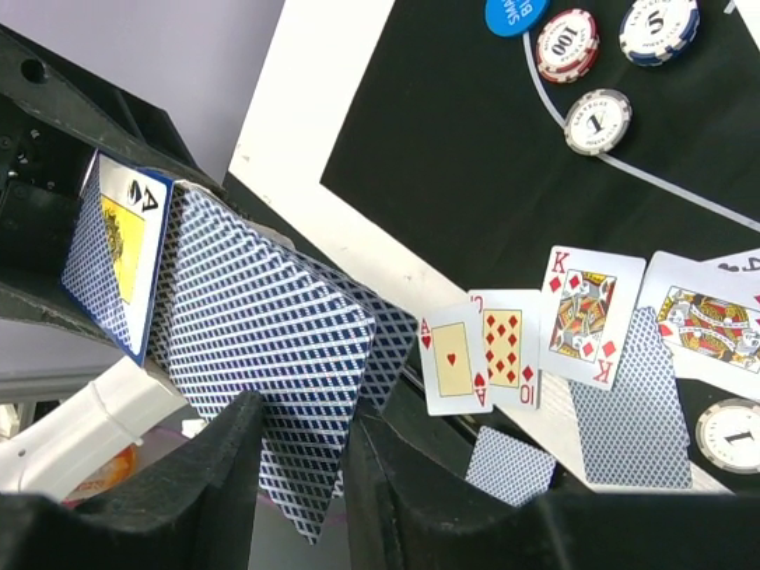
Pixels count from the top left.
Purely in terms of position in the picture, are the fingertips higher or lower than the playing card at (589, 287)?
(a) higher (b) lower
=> (b)
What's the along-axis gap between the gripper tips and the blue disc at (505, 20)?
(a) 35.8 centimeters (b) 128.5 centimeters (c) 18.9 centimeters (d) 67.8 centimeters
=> (a)
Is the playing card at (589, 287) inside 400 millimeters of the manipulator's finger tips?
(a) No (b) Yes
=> (b)
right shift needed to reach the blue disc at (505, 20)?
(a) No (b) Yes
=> (b)
